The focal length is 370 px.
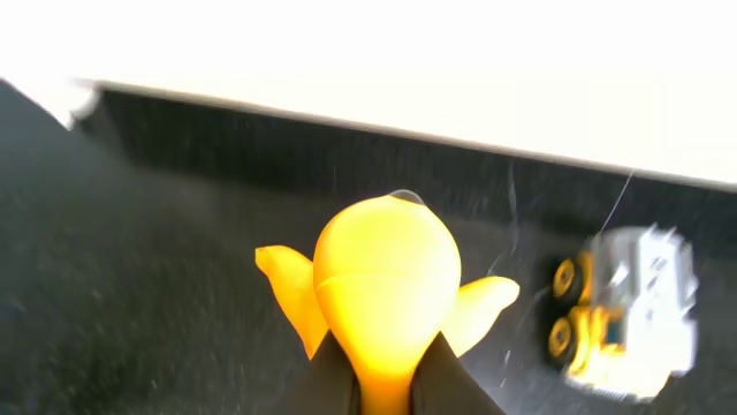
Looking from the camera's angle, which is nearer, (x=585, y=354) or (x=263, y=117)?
(x=585, y=354)

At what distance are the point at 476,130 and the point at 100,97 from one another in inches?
12.90

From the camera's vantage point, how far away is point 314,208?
12.02 inches

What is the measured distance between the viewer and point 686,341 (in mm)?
216

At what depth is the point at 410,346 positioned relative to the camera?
0.231 feet

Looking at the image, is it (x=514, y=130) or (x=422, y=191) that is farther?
(x=422, y=191)

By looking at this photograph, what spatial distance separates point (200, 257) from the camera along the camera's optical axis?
0.945ft

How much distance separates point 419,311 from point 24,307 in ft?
1.08

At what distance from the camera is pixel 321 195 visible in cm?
30.9

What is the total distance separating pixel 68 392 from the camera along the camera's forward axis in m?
0.25

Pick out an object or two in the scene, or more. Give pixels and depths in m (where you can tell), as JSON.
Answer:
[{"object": "white shelf", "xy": [402, 69]}, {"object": "toy", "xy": [386, 277], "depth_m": 0.074}, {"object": "truck", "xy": [629, 317], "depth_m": 0.218}]

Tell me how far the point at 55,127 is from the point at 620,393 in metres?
0.50

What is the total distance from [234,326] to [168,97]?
21.4cm

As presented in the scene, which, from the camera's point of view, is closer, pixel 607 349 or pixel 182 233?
pixel 607 349

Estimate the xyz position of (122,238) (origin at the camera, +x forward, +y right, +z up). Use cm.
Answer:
(29.2, -18.7, -2.3)

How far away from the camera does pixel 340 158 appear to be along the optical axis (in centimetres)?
32.1

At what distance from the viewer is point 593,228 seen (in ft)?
1.01

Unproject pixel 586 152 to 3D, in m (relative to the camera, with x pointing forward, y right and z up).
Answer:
(0.235, 0.144, 0.035)
